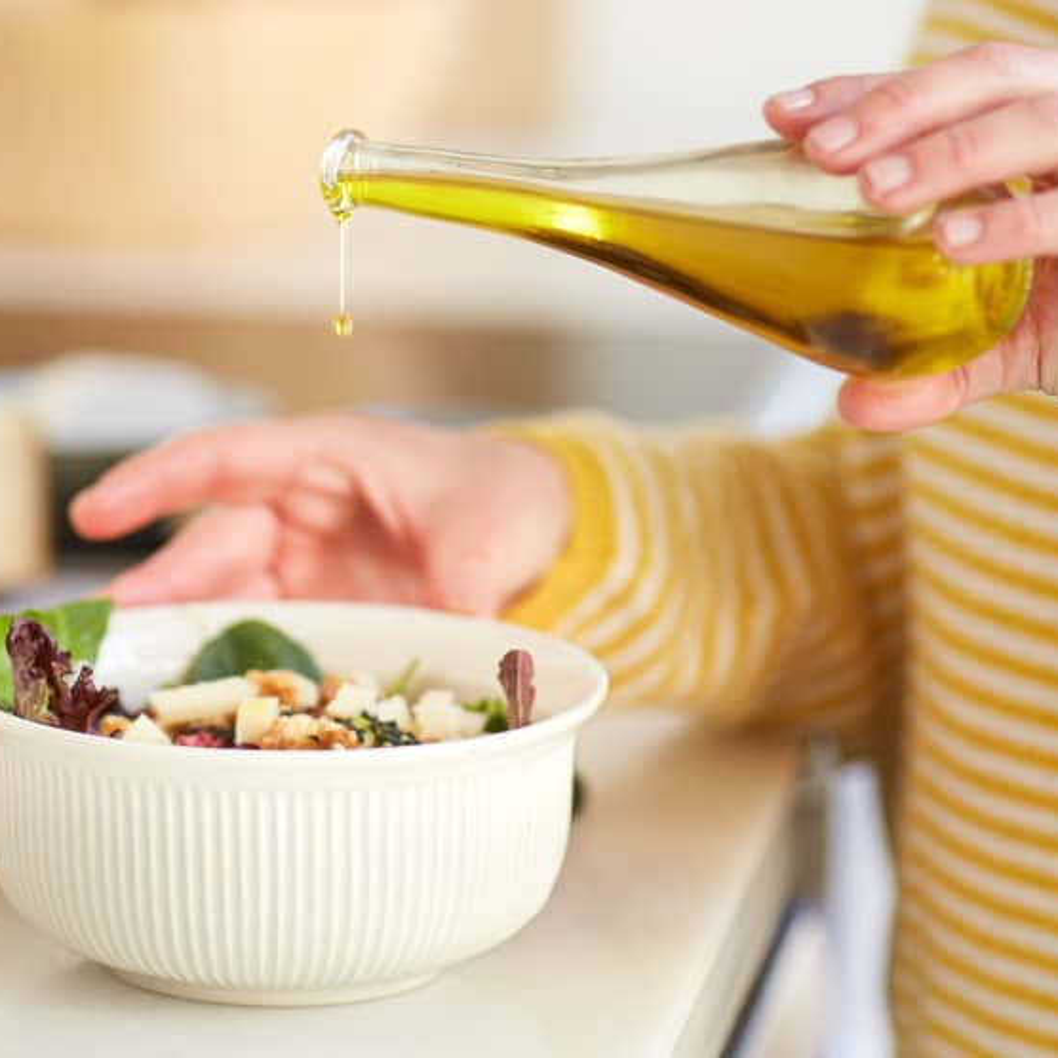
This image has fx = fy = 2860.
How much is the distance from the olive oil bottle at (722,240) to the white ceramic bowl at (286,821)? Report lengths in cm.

Looks like 20.1 centimeters.

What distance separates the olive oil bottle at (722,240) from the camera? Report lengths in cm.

79.4 centimeters.

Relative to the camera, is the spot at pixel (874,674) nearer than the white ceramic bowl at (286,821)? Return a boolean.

False

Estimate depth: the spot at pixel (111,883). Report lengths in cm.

I'd say 80.2 centimeters.

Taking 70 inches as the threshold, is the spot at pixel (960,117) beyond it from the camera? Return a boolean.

False

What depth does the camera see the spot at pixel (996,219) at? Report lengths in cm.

It's 77.7 centimeters away.

